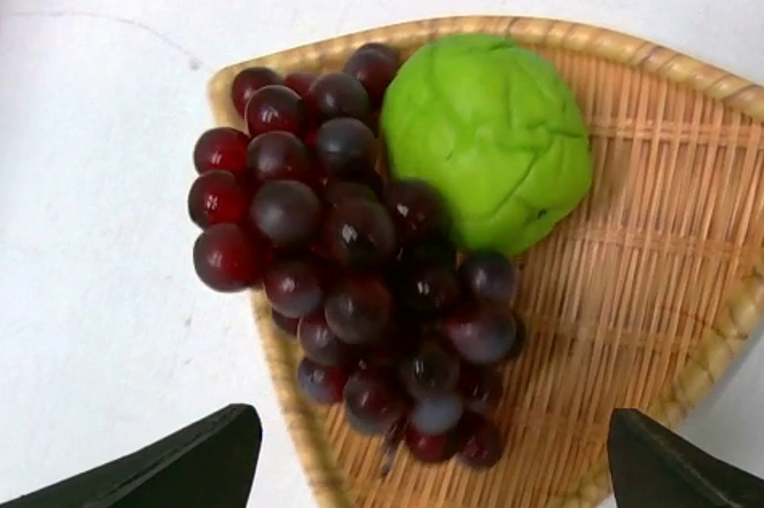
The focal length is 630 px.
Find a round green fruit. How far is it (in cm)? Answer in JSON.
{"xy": [481, 119], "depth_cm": 18.8}
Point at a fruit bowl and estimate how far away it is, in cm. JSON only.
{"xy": [652, 283], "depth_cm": 23.5}
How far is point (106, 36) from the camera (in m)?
0.310
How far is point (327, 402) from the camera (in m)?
0.211
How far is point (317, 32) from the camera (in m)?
0.278
